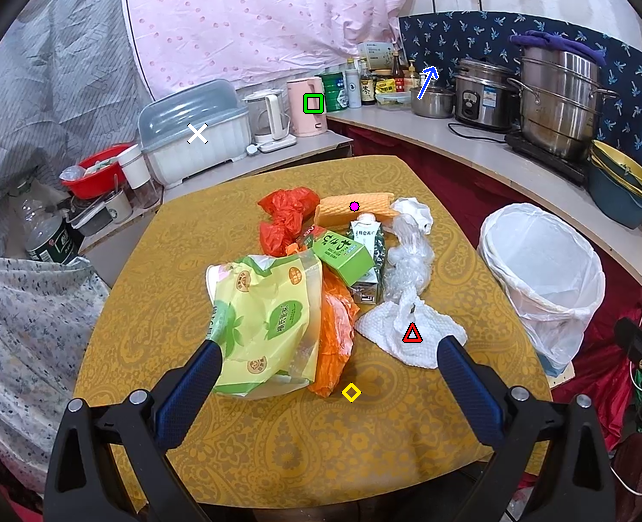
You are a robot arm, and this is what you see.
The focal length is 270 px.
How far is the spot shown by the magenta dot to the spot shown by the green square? Around 29.5 inches.
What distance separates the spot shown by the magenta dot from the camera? 14.4 inches or so.
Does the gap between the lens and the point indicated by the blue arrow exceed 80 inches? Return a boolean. false
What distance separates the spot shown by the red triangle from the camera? It's about 10.1 inches away.
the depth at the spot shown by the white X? That's 28.7 inches.
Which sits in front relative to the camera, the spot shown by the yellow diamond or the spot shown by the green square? The spot shown by the yellow diamond, it seems.
